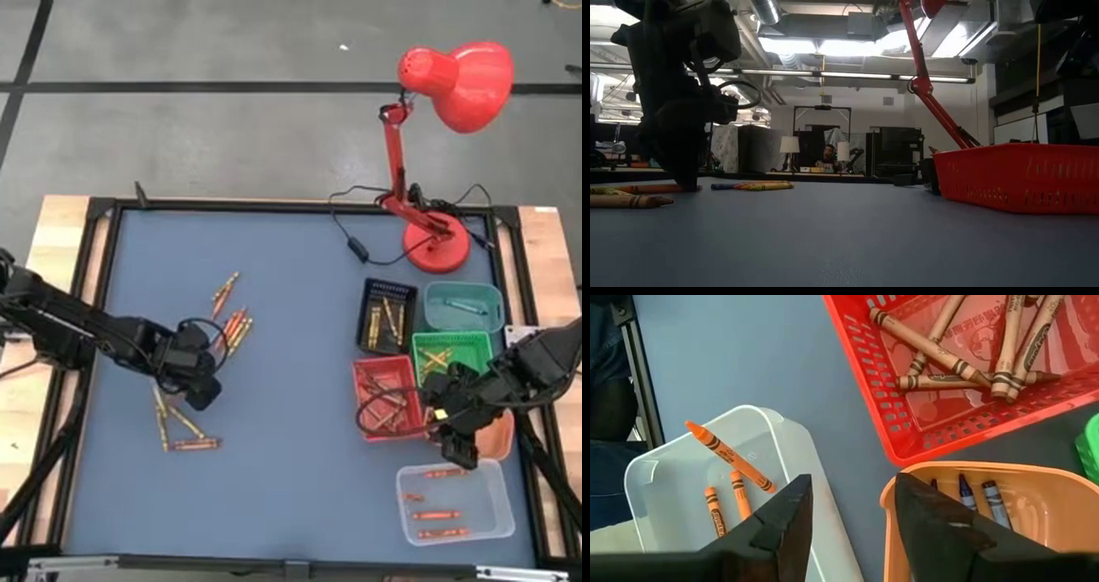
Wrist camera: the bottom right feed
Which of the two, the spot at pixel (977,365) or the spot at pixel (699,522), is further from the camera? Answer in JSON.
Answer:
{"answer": "spot at pixel (699,522)"}
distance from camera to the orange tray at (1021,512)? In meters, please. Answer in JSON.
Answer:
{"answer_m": 0.193}
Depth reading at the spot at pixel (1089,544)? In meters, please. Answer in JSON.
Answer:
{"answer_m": 0.154}
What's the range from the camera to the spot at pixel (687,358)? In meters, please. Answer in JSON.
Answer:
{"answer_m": 0.269}
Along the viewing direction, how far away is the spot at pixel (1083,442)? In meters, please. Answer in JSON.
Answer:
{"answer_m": 0.167}
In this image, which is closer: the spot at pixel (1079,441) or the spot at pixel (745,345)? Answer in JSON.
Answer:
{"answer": "spot at pixel (1079,441)"}
